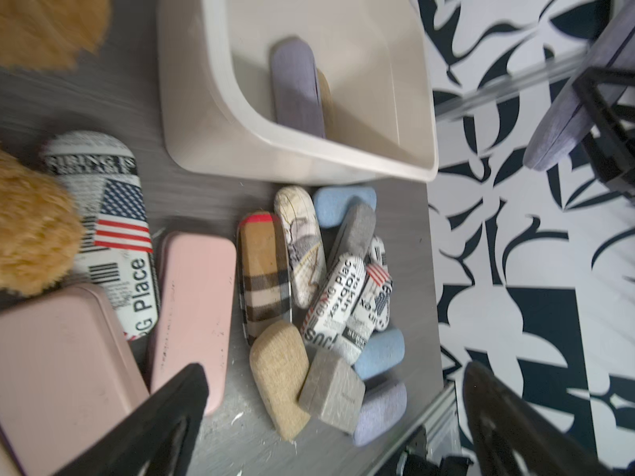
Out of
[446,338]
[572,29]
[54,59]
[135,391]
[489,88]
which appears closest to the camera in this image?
[54,59]

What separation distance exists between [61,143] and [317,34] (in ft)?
1.030

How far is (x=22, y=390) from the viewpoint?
183 millimetres

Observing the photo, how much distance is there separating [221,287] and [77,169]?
14.8 cm

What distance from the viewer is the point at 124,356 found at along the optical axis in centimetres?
21.3

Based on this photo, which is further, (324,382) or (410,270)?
(410,270)

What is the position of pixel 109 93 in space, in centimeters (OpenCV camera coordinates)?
(-19.5, -12.7, 25.4)

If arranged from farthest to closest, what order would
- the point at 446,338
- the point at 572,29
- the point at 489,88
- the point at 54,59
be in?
the point at 446,338
the point at 489,88
the point at 572,29
the point at 54,59

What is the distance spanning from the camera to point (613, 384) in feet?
1.818

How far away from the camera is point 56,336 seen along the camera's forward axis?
18.6 centimetres

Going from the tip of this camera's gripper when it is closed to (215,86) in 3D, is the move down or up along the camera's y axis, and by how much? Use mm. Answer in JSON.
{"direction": "up", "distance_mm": 124}

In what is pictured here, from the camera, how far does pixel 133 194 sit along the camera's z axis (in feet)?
0.752

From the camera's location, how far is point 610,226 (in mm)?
553

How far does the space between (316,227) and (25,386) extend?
294mm

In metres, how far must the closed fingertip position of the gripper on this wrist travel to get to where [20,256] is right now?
0.197

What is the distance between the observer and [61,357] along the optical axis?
0.616ft

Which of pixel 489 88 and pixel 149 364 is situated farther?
pixel 489 88

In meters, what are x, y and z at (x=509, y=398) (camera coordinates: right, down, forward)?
(0.054, 0.042, 0.074)

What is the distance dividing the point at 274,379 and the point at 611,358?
0.739 m

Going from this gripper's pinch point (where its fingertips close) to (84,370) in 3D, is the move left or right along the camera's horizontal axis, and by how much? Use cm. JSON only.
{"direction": "left", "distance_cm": 16.4}

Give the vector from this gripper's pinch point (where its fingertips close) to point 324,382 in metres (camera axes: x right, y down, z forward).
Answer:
(0.005, 0.108, 0.212)

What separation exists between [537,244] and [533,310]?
0.513 feet

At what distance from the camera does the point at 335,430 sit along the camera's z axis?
0.430 metres

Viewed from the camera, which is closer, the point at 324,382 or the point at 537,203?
the point at 324,382

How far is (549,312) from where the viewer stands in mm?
629

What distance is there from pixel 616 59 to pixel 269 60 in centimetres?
35.5

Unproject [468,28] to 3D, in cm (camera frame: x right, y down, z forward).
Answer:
(30.7, -39.7, 51.2)
